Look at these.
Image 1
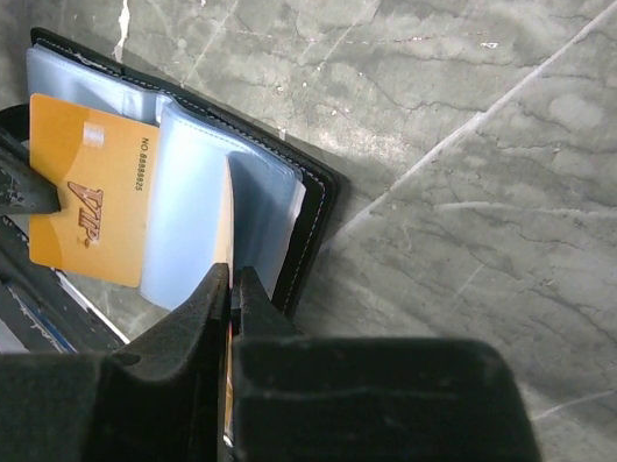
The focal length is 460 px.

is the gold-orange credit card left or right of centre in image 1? left
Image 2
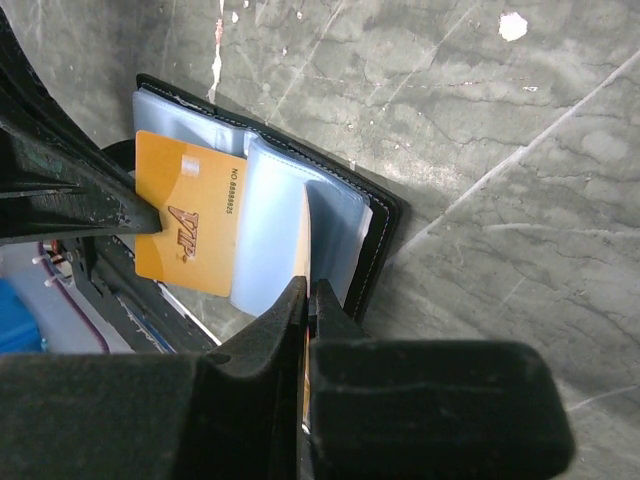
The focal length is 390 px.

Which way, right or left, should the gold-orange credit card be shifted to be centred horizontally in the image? right
